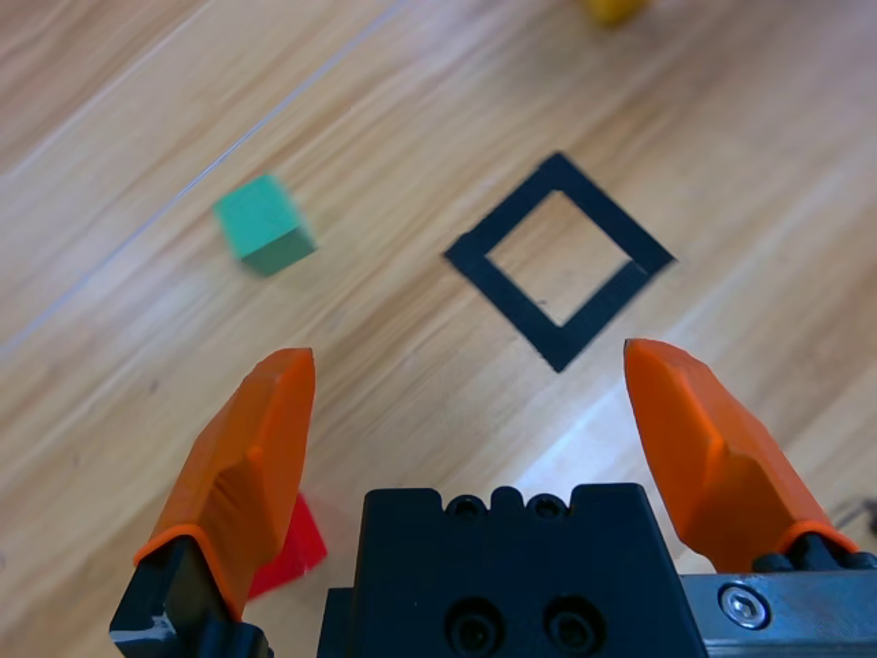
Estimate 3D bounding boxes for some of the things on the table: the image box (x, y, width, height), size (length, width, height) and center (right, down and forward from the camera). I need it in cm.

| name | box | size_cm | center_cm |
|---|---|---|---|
| green cube | [214, 175, 103, 101] | [4.4, 4.3, 4.1] | [-10.1, -6.0, 32.9] |

